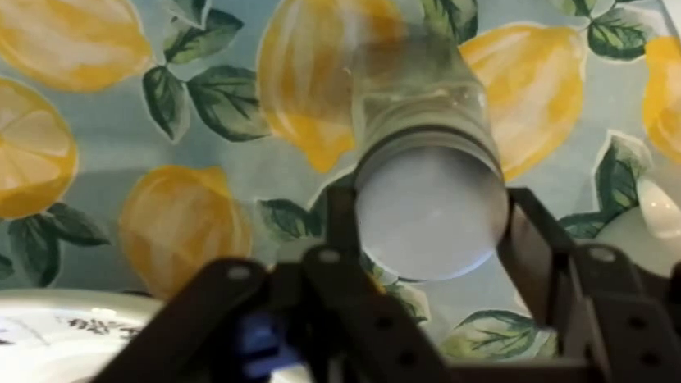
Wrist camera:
Point (x=392, y=68) sits 23 centimetres from the camera.
Point (x=192, y=46) and the lid at pixel (x=431, y=212) sit about 15 centimetres from each other.
distance from point (x=623, y=327) to point (x=532, y=207) is roughly 6 centimetres
